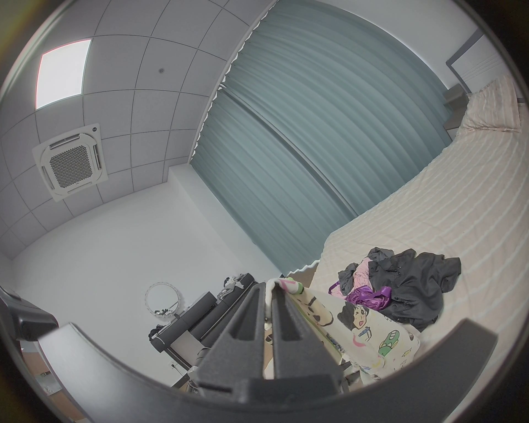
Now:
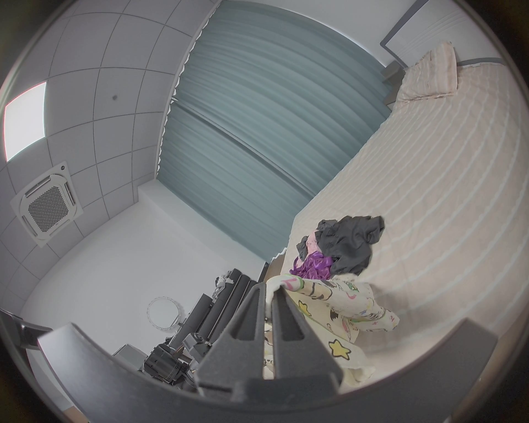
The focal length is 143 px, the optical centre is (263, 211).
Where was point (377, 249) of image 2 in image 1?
[450, 300]
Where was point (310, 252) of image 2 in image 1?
[357, 285]
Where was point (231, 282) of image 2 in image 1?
[241, 286]
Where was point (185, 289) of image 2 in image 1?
[191, 281]
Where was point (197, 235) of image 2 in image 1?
[218, 230]
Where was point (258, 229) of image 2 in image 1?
[283, 238]
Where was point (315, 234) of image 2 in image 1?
[368, 265]
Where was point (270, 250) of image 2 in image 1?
[290, 264]
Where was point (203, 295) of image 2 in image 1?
[208, 293]
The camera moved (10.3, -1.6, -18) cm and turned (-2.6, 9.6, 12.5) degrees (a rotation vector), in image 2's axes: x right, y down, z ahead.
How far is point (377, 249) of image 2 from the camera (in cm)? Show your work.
Match in image 1: (450, 300)
Lens distortion: too large to triangulate
Depth by eye ≈ 43.0 cm
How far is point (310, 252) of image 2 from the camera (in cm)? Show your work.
Match in image 1: (357, 285)
Lens distortion: too large to triangulate
Depth by eye ≈ 74.1 cm
